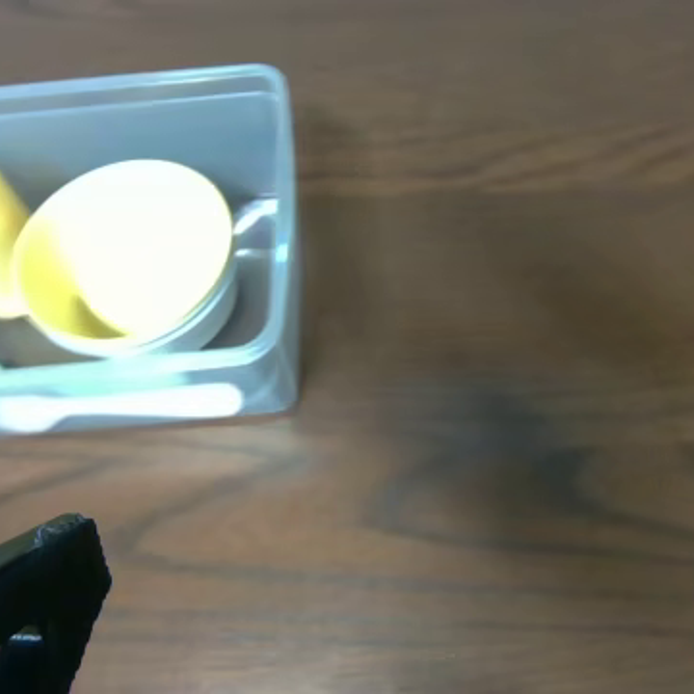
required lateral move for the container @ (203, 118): Left.
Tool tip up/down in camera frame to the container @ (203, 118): Up.
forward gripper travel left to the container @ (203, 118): 31.3 centimetres.
